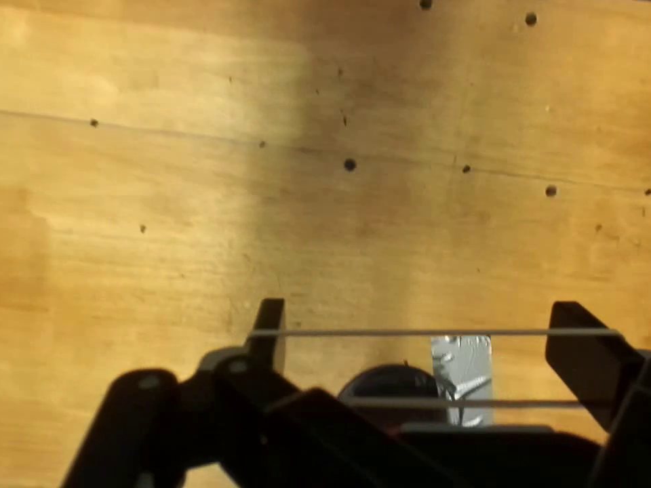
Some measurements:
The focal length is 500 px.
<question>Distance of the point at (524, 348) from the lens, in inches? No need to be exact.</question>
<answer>About 16 inches from the camera.</answer>
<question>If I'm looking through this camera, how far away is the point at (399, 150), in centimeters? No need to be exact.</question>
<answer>About 38 centimeters.</answer>
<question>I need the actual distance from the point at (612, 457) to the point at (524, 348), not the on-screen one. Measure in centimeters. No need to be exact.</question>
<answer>Looks like 35 centimeters.</answer>
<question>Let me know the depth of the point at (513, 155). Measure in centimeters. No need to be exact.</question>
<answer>Its depth is about 38 centimeters.</answer>
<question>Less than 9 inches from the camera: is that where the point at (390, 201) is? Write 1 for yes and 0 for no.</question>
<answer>0</answer>
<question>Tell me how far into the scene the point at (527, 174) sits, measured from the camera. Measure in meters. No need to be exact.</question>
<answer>About 0.38 meters.</answer>
